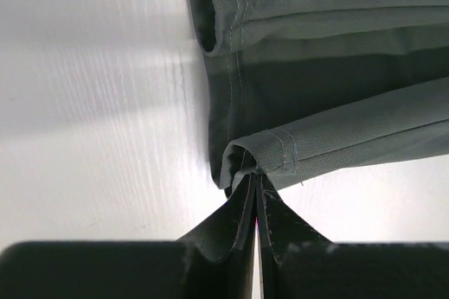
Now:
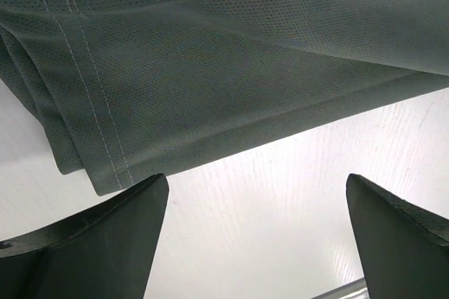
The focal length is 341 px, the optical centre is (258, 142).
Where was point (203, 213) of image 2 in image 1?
hidden
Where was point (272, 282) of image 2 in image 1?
hidden
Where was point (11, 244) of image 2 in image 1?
on the gripper
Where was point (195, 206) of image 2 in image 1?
hidden
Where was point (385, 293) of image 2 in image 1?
on the gripper
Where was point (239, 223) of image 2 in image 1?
hidden
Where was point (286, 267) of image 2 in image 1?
hidden
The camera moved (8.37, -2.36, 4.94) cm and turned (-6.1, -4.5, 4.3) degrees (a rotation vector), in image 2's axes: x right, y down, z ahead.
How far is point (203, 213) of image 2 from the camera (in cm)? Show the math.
In image 1: hidden, so can't triangulate
Depth ~ 24.4 cm
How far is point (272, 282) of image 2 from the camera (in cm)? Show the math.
In image 1: hidden, so can't triangulate
Depth ~ 35.7 cm
